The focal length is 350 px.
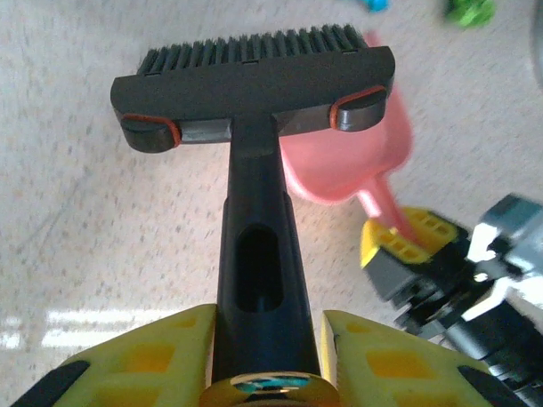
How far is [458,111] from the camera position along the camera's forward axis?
39.0 centimetres

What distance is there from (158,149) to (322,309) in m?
0.259

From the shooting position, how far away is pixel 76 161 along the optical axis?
0.238 metres

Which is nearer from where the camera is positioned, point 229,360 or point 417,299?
point 229,360

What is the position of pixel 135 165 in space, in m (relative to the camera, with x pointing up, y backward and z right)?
(0.028, -0.255, -0.101)

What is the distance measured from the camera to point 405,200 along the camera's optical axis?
1.235 feet

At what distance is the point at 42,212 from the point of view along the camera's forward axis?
23.4 centimetres

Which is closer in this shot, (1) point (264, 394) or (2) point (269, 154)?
(1) point (264, 394)

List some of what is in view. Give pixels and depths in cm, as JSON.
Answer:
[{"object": "brush", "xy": [254, 73], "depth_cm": 15.7}]

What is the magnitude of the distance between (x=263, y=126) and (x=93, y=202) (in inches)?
6.65

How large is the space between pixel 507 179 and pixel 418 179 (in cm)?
15.9

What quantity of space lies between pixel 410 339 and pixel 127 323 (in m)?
0.253

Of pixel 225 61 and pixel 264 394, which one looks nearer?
pixel 264 394

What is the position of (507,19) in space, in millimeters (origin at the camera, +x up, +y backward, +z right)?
(213, -400, 274)

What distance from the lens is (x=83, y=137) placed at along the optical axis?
237mm

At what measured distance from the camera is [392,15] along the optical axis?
33.1 centimetres

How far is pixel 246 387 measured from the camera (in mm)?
67

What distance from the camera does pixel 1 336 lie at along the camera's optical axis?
0.771 ft
